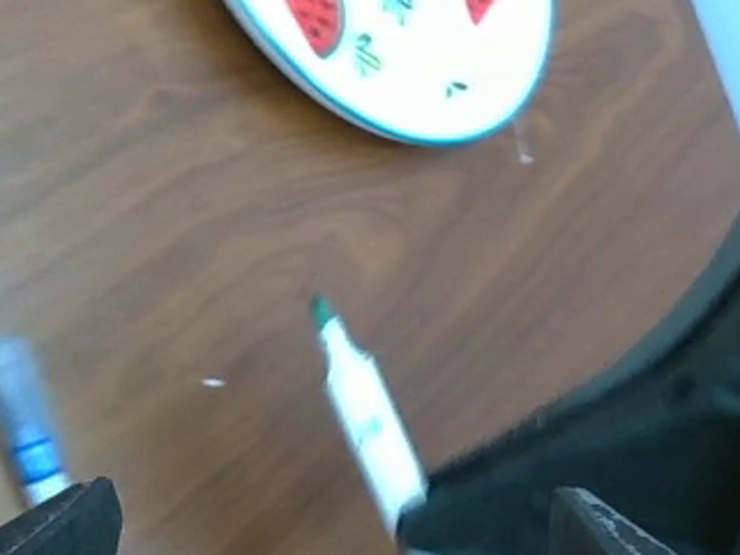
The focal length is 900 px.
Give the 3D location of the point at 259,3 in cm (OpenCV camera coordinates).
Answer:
(-4.0, -9.8, 33.3)

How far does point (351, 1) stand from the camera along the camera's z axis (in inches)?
14.67

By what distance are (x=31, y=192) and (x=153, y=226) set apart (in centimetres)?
4.1

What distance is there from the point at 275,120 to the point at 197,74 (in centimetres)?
3.4

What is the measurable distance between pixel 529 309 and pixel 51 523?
0.328 metres

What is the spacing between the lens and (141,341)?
0.291 metres

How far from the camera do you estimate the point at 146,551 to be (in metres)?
0.277

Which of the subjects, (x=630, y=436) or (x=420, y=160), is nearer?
(x=630, y=436)

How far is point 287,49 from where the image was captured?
33.1 centimetres

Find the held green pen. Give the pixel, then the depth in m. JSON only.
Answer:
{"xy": [370, 420], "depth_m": 0.233}

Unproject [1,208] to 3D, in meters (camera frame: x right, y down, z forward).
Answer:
(-0.110, -0.020, 0.270)

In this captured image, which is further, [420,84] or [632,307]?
[632,307]

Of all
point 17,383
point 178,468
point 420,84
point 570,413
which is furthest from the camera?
point 420,84

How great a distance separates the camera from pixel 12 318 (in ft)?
0.870

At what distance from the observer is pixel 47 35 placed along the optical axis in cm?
29.2

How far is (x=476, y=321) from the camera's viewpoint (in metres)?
0.397

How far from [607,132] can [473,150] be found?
0.378ft

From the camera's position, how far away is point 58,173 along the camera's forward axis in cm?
28.4
